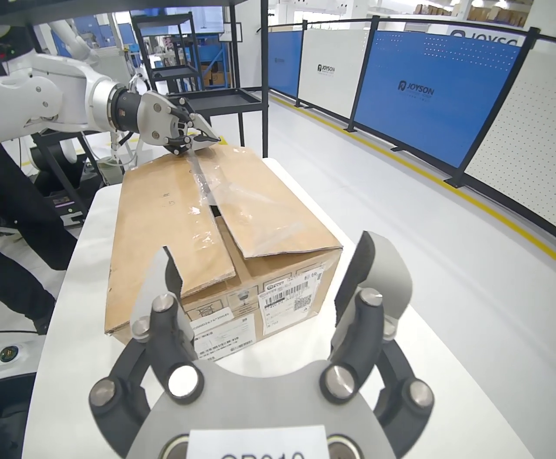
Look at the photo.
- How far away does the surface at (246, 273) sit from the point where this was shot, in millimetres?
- About 213 millimetres from the camera.
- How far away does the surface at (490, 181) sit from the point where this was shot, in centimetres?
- About 157.6 centimetres.
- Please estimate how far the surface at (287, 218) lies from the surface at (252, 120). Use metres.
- 2.988 metres or so.
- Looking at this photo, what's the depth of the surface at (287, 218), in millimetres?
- 261 millimetres, roughly.
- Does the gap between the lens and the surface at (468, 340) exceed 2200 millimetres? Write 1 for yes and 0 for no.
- 0
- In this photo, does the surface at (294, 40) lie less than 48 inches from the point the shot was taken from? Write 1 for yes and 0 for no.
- 0
